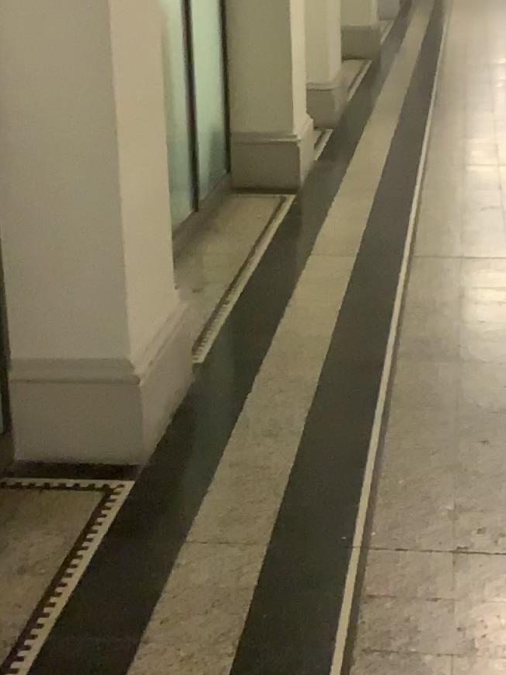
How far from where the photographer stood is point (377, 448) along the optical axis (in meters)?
3.47

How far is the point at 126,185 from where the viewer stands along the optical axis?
3263 millimetres

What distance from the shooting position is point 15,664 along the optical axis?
8.25 feet

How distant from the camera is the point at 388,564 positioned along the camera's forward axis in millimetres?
2893

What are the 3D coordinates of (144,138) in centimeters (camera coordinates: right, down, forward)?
(-29, -53, 332)

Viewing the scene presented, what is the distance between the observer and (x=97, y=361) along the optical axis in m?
3.42

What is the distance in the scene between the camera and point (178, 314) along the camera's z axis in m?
4.54

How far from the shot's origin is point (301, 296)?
476 centimetres

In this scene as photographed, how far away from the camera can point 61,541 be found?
307cm

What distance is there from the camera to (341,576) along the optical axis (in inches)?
112
